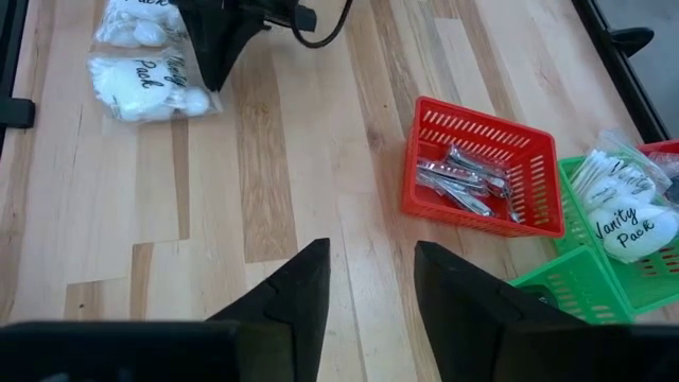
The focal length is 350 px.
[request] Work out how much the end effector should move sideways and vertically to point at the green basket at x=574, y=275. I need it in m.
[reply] Right: 0.211 metres / down: 0.131 metres
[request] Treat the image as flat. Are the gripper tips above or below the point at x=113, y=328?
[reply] Above
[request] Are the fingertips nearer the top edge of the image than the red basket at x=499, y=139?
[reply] No
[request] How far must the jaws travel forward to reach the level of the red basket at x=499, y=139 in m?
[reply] 0.263 metres
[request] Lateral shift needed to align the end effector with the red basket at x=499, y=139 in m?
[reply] Right: 0.156 metres
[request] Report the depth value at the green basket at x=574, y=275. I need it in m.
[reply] 0.323 metres
